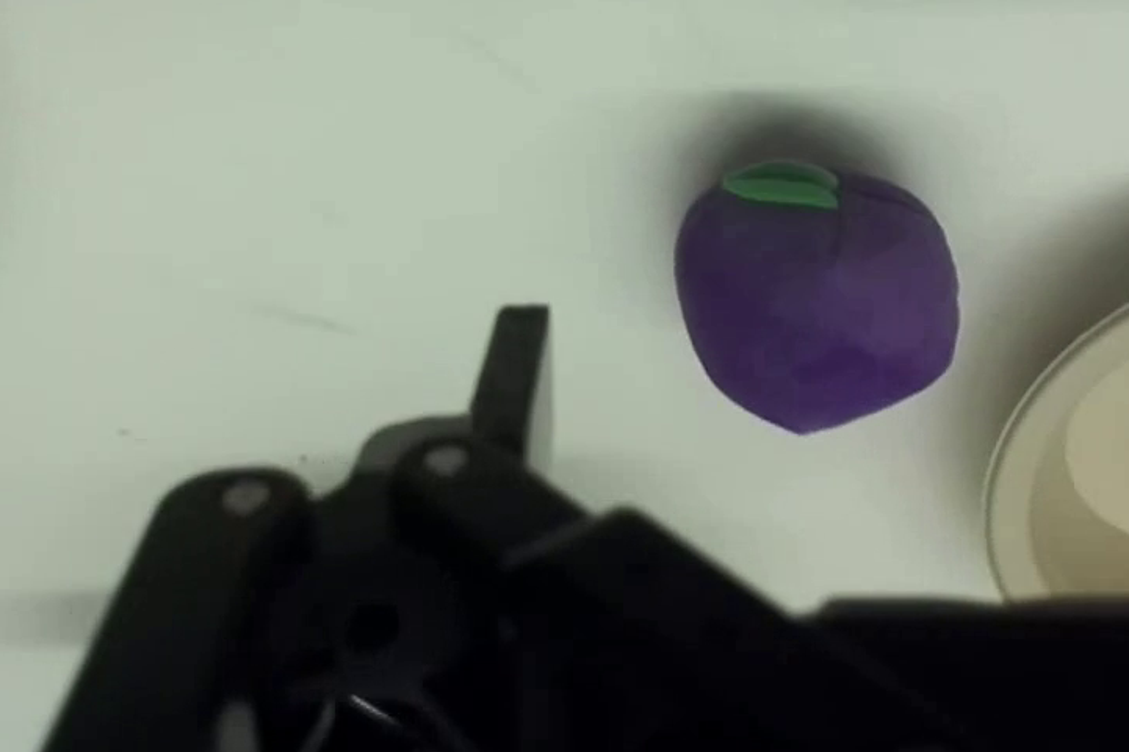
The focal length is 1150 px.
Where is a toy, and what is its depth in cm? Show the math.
Position in the image: (815, 268)
Opposite edges: (690, 331), (947, 245)
Apparent size = √((947 - 690)² + (331 - 245)²) = 271 px
Actual size ≈ 7.0 cm
Distance = focal length × actual size / apparent size = 1150 × 7.0 / 271 = 29.7 cm
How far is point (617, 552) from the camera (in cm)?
9.4
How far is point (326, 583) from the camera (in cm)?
11.1
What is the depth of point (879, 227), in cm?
29.2
